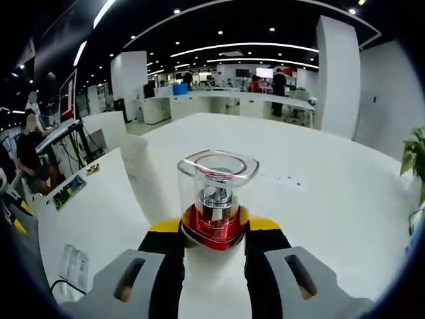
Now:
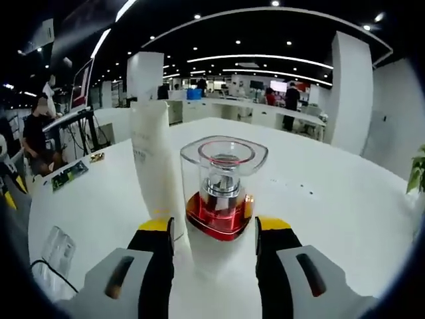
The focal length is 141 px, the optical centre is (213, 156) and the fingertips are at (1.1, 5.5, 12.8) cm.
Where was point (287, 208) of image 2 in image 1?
[277, 201]
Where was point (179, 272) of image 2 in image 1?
[187, 275]
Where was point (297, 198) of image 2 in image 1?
[286, 191]
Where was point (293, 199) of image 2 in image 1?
[282, 192]
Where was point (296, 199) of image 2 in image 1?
[286, 192]
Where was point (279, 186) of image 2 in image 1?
[267, 180]
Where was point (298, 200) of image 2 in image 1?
[288, 193]
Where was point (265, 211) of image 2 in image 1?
[254, 210]
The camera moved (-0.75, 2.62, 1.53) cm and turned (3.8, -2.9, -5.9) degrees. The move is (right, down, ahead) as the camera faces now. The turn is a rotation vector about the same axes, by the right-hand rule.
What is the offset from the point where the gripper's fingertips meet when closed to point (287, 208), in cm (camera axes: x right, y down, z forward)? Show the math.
In image 1: (277, 201)
Lens distortion: too large to triangulate
Depth ≈ 24.7 cm
Right of the camera ≈ 15.1 cm
Down from the camera ≈ 10.6 cm
From the fingertips = (right, down, depth) - fingertips = (15.1, 10.6, 24.7) - (1.1, 5.5, 12.8) = (14.0, 5.1, 11.9) cm
Would the fingertips close on that exact spot? no
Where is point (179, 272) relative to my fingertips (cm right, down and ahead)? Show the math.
In image 1: (187, 275)
Lens distortion: too large to triangulate
Depth ≈ 13.5 cm
Right of the camera ≈ -4.5 cm
Down from the camera ≈ 15.2 cm
From the fingertips = (right, down, depth) - fingertips = (-4.5, 15.2, 13.5) - (1.1, 5.5, 12.8) = (-5.6, 9.7, 0.7) cm
Would the fingertips close on that exact spot? no
